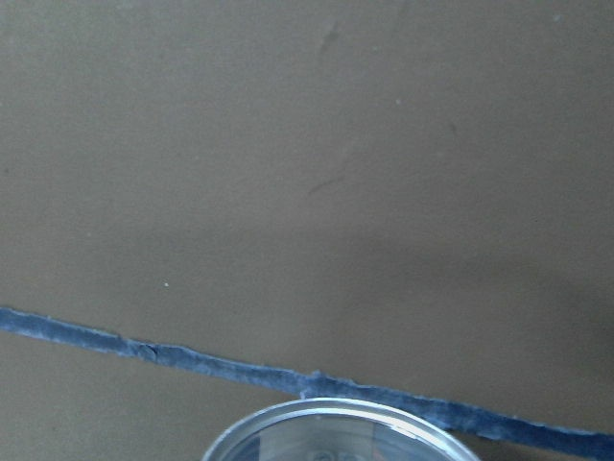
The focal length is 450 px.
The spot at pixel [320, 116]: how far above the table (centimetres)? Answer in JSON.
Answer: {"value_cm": 0.0}
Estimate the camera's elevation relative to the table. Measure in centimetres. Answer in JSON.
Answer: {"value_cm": 13.0}
